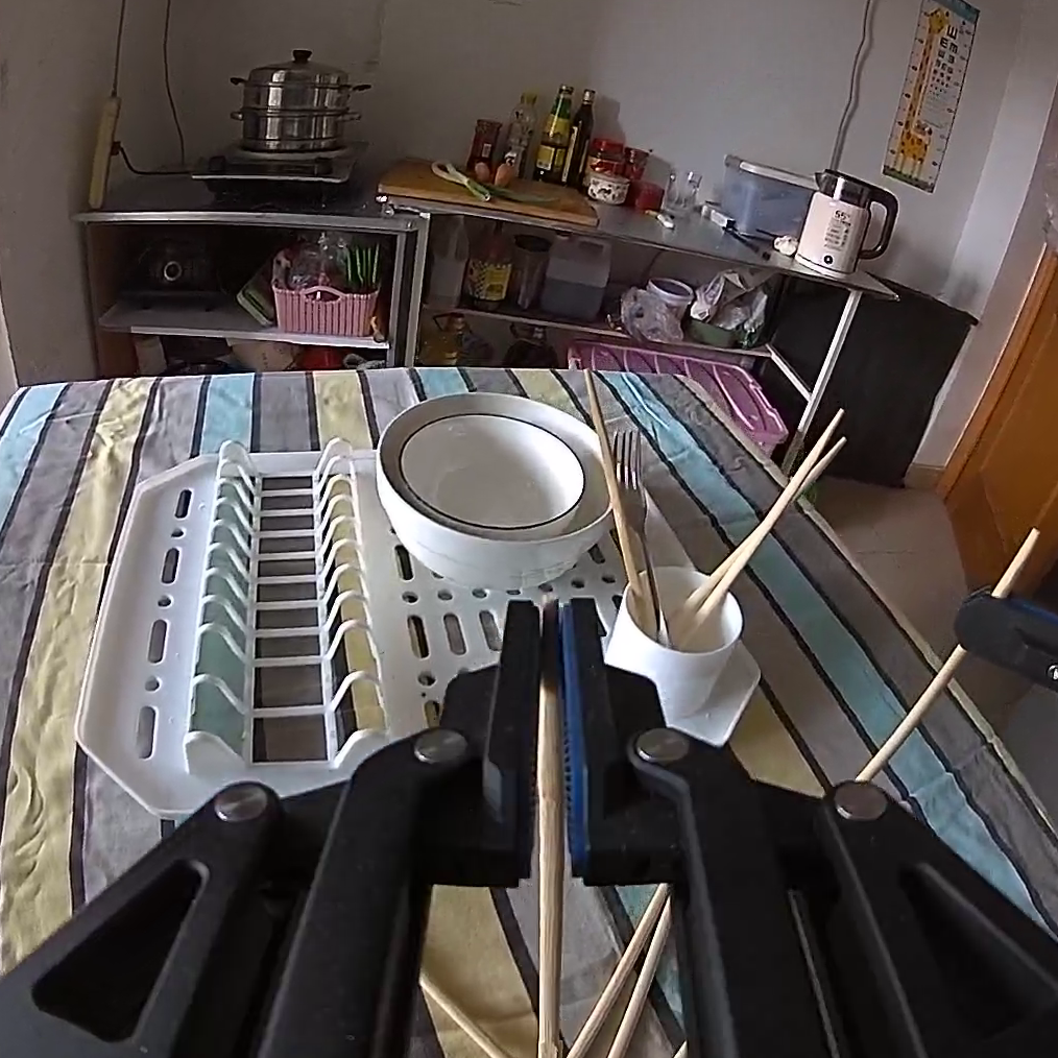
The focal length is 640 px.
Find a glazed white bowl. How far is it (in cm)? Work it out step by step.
Position in the image: (495, 485)
Opposite edges: (399, 468), (583, 475)
Apparent size = √((583 - 399)² + (475 - 468)²) = 184 px
Actual size ≈ 11.8 cm
Distance from the camera = focal length · actual size / apparent size = 640 · 11.8 / 184 = 41.0 cm
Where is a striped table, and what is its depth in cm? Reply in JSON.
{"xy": [35, 675], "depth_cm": 27.1}
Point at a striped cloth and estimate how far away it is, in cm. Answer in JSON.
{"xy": [35, 738], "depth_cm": 24.1}
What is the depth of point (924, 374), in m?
1.832
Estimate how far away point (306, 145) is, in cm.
116.7
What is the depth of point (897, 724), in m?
0.369
